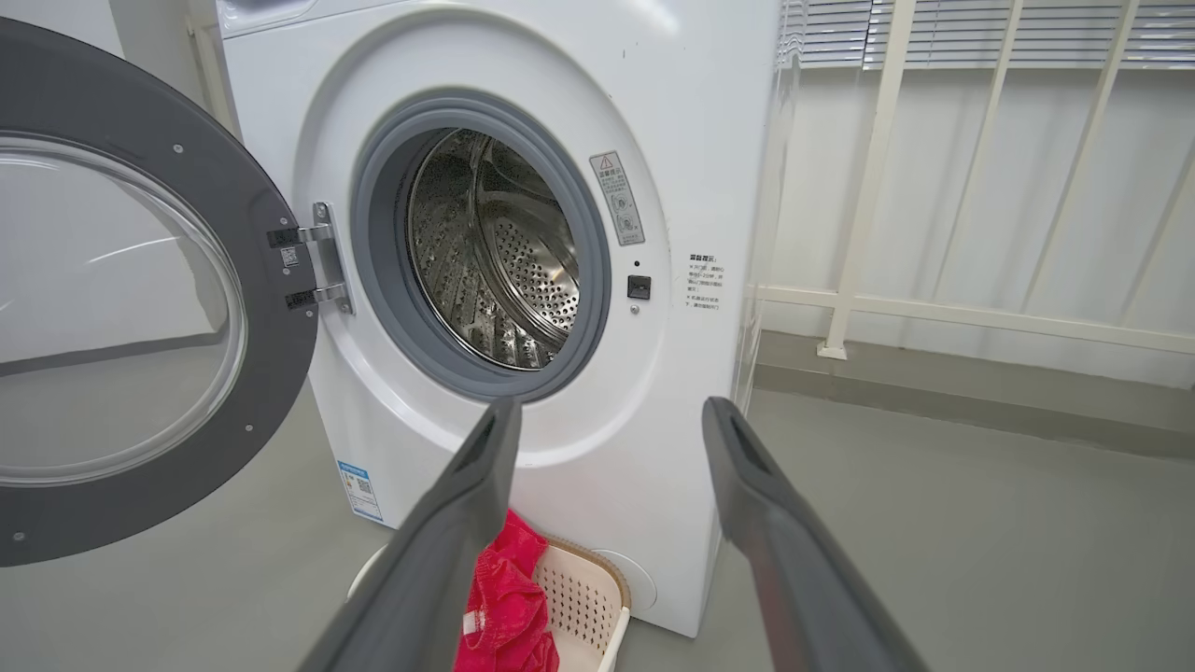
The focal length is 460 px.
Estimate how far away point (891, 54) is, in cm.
104.4
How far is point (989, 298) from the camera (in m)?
1.238
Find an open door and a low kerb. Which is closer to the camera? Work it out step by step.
Open door: pixel (271, 372), depth ≈ 58.3 cm
Low kerb: pixel (934, 400), depth ≈ 118.4 cm
Comparison: 58.3 < 118.4
Answer: open door
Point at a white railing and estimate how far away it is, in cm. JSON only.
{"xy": [979, 313], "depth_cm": 120.4}
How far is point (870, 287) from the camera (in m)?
1.357
